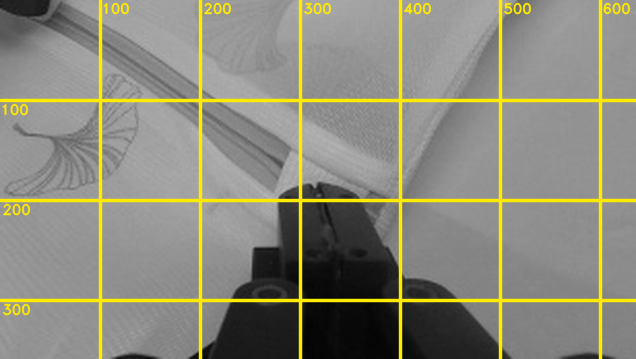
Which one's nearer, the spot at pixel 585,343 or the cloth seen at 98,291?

the spot at pixel 585,343

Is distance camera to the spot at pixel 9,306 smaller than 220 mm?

yes

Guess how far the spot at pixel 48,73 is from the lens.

around 164 mm

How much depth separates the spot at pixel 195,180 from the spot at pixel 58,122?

around 23 mm

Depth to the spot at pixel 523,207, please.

around 105 mm

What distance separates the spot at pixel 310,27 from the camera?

around 138 mm

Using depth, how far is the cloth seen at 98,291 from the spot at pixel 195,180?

around 43 mm

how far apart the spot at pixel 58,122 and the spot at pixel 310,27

around 94 mm

